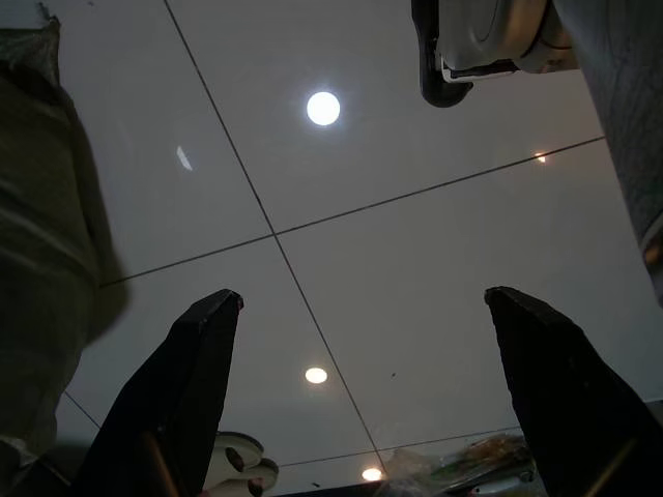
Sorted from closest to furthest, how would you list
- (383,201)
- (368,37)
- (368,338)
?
(368,37) → (383,201) → (368,338)

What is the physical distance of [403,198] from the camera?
63.6cm

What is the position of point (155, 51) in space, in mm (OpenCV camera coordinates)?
(-233, -254, 547)

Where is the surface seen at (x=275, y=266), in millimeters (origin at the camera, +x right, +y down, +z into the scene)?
(-99, 37, 710)

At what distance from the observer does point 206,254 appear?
70.0 centimetres

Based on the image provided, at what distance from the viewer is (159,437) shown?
0.06 meters

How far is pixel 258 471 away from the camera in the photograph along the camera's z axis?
37.62 inches

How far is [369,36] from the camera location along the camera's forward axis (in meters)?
0.53

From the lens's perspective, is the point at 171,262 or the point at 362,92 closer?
the point at 362,92

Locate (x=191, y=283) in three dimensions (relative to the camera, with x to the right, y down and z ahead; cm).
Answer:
(-25.0, 6.8, 73.2)

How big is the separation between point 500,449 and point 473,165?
26.61 inches

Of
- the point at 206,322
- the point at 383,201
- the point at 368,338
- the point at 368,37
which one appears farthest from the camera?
the point at 368,338

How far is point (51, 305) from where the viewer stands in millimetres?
553

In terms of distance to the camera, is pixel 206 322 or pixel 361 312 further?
pixel 361 312

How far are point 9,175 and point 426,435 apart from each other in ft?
2.89

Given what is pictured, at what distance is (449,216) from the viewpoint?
647 mm

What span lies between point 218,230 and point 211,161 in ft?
0.38

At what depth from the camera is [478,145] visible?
0.59 m

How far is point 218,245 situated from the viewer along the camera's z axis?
0.69 metres

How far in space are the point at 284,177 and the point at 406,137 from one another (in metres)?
0.19

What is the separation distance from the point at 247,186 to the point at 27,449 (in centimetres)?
43.4

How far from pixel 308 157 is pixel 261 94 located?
0.353 ft
